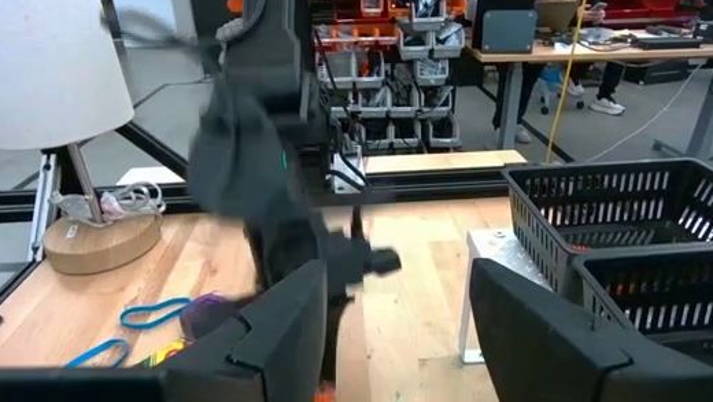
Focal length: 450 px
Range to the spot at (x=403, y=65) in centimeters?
224.5 centimetres
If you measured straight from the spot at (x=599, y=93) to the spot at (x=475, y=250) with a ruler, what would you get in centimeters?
381.3 centimetres
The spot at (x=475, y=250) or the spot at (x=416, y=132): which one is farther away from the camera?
the spot at (x=416, y=132)
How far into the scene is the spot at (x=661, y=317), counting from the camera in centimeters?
25.0 centimetres
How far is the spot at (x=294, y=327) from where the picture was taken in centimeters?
7.2 centimetres
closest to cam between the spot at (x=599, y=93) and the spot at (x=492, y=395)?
the spot at (x=492, y=395)
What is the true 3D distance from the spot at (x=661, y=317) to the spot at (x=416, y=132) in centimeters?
215.2 centimetres
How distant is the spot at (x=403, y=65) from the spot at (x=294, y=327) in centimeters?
230.0 centimetres
